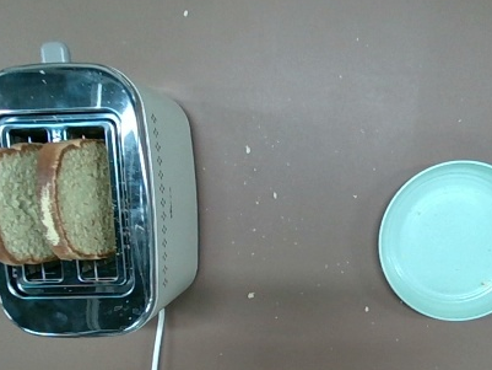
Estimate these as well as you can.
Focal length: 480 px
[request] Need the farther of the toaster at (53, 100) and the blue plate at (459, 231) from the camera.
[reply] The blue plate
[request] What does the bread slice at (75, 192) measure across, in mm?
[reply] Approximately 63 millimeters
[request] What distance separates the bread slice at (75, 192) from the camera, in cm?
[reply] Approximately 40 centimeters
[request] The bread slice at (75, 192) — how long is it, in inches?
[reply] Approximately 4 inches
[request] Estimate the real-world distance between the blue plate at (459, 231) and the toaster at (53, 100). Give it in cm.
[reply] Approximately 46 centimeters
